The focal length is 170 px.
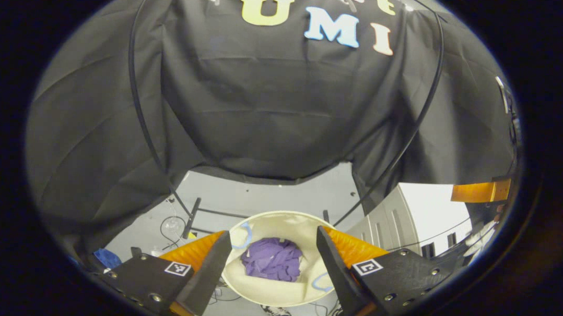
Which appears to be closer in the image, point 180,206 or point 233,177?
point 180,206

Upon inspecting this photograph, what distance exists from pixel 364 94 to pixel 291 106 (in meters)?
0.505

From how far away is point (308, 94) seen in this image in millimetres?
899

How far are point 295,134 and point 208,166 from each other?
0.676 m

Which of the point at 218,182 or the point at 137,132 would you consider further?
the point at 218,182

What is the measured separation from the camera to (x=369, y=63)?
31.42 inches

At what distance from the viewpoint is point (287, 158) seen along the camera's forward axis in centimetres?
110.5

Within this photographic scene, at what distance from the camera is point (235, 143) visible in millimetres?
1022

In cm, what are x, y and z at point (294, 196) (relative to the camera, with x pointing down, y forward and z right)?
(28.8, 105.5, 8.9)

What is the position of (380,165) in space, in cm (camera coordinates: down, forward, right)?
(7.7, 114.7, 78.7)

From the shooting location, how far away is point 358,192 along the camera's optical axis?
1163 mm

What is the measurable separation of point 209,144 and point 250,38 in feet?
2.621

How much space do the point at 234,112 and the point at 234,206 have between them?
63.5 cm

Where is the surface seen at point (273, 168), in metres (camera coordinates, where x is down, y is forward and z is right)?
(0.082, 1.117, -0.054)

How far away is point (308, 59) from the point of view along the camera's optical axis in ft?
2.558

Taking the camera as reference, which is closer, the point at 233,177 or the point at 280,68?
the point at 280,68

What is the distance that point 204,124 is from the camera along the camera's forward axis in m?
0.927

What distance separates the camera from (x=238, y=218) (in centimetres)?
87.6

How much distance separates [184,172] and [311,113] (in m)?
0.969

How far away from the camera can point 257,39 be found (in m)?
0.684

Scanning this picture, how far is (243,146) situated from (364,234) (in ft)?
2.922
